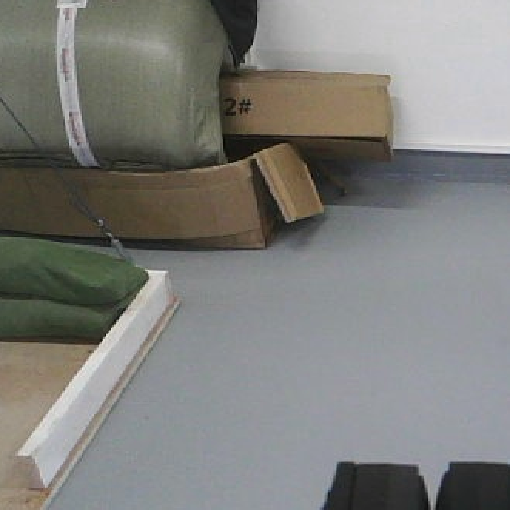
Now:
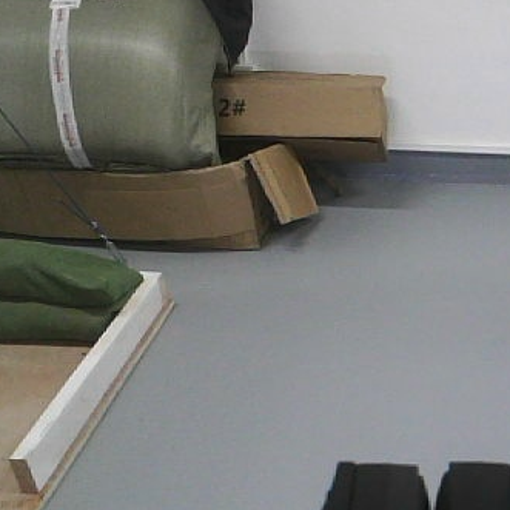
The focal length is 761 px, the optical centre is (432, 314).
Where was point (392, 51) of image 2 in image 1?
[397, 51]
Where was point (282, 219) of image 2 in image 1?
[287, 218]
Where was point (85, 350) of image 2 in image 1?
[91, 348]
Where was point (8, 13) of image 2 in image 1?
[15, 12]
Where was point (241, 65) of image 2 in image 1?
[246, 64]
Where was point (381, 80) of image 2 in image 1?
[386, 80]
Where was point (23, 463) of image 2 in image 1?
[30, 459]
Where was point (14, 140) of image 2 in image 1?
[21, 139]
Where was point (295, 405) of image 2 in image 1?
[299, 404]
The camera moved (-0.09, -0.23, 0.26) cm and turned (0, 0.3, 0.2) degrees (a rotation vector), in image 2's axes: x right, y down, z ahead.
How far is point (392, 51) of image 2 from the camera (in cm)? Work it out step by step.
In image 1: (397, 51)
Lens distortion: small
Without the rotation = (397, 51) rotated by (0, -0.3, -0.2) degrees = (392, 51)
Parallax in x = 392 - 392 = 0 px, too small to triangulate
Depth ≈ 241.6 cm
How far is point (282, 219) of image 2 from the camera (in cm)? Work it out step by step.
In image 1: (287, 218)
Lens distortion: small
Without the rotation = (287, 218) rotated by (0, -0.3, -0.2) degrees = (283, 218)
Parallax in x = 283 - 282 = 1 px, too small to triangulate
Depth ≈ 210.3 cm
